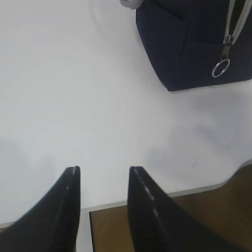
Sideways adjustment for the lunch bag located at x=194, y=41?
Right 4.7 in.
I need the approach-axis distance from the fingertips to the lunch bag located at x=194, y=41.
Around 9.8 in.
